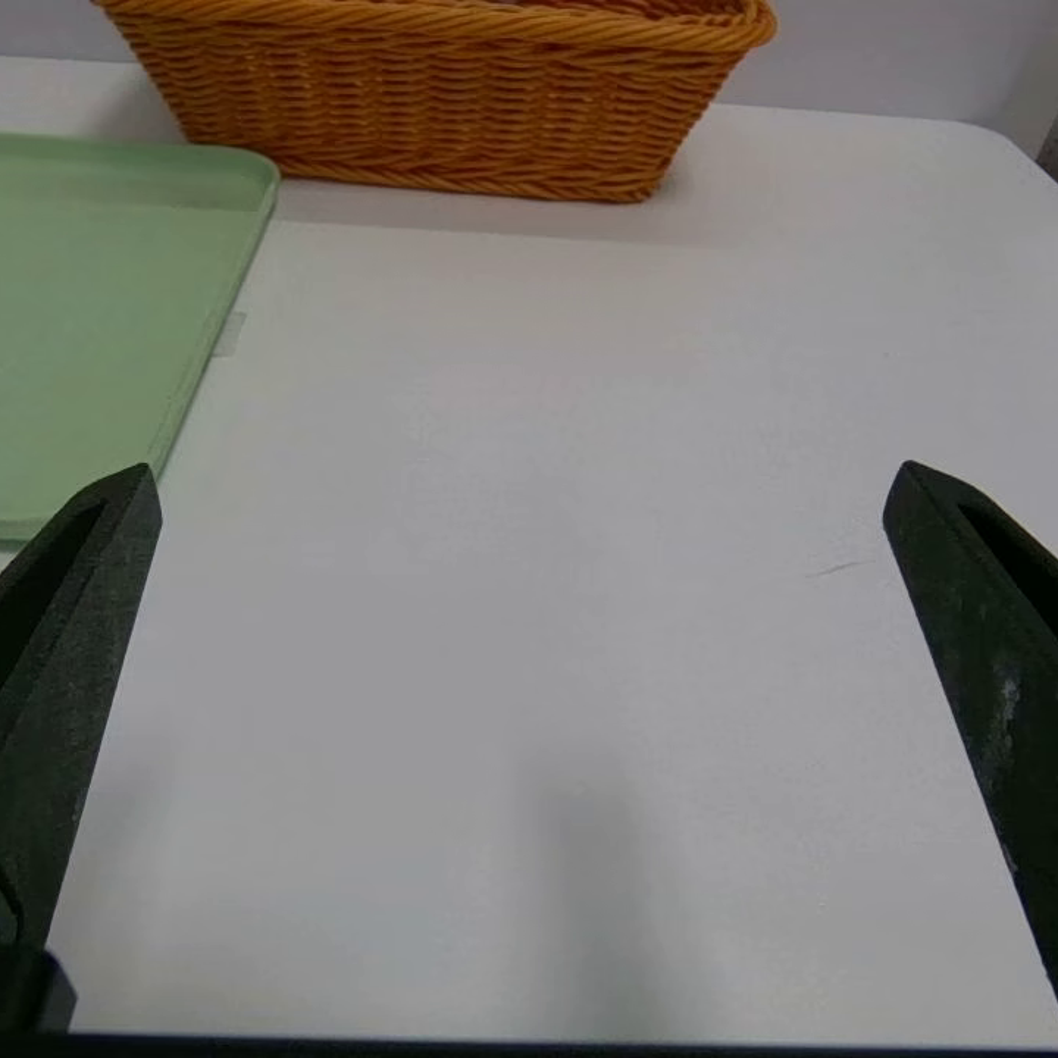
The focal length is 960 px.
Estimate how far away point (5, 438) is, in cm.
29.4
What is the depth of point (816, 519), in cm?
28.7
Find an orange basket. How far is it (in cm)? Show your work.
Position in the image: (537, 97)
Edge pixels: (166, 100), (709, 100)
Size in pixels = 709 - 166 = 543 px
Real size ≈ 23.9 cm
Depth = focal length * real size / size in pixels = 960 * 23.9 / 543 = 42.3 cm
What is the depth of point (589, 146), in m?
0.42
